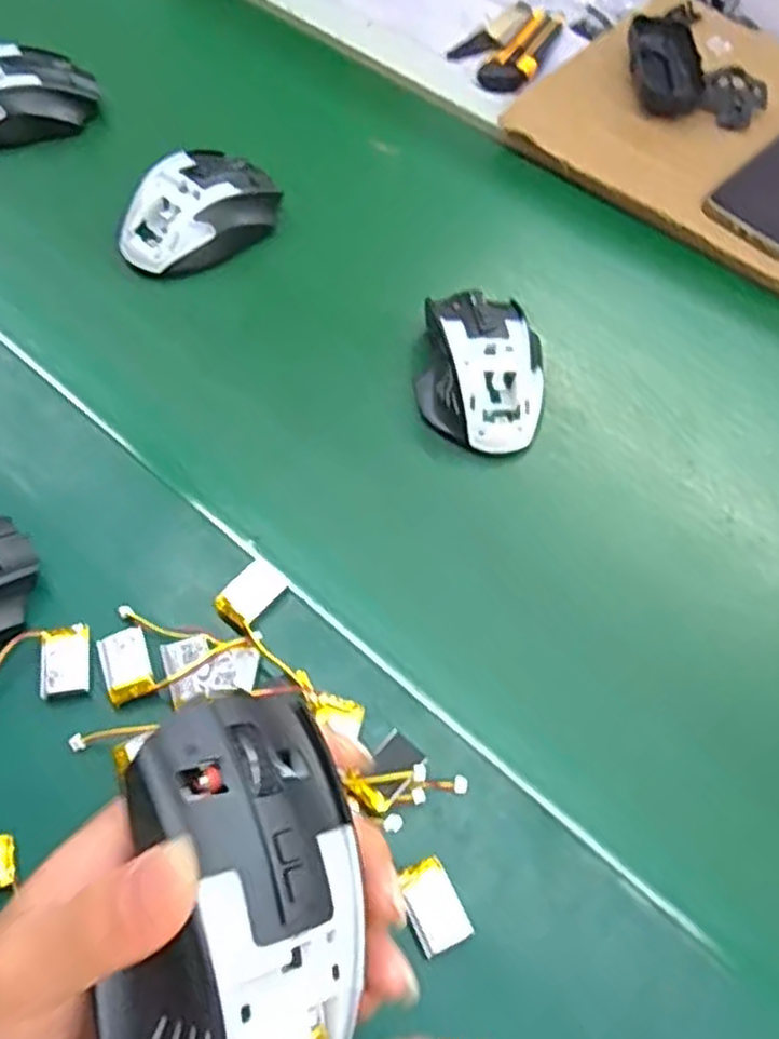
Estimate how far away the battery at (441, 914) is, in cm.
31.3
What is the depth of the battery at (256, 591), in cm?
37.8
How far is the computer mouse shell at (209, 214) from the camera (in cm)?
52.1
